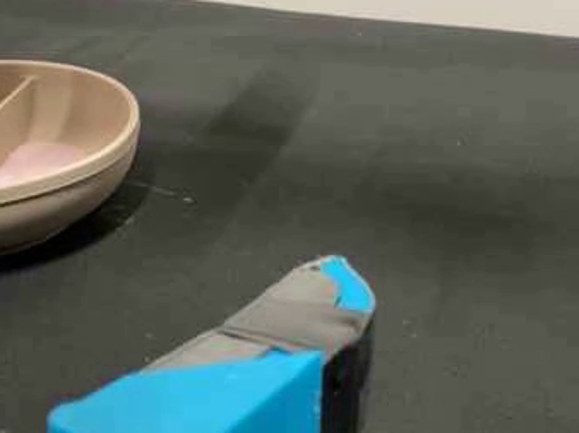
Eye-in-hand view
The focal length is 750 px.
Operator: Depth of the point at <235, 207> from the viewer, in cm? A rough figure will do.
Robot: It's roughly 38 cm from the lens.
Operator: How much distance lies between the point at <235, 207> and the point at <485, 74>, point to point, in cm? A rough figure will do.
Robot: I'd say 25 cm.
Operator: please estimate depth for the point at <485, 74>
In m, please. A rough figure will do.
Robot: The camera is 0.54 m from the point at <485, 74>.
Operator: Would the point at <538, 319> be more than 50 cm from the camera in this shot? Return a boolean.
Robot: False
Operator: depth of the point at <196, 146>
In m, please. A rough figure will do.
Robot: 0.44 m or so.
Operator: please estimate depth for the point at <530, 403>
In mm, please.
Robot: Close to 276 mm.
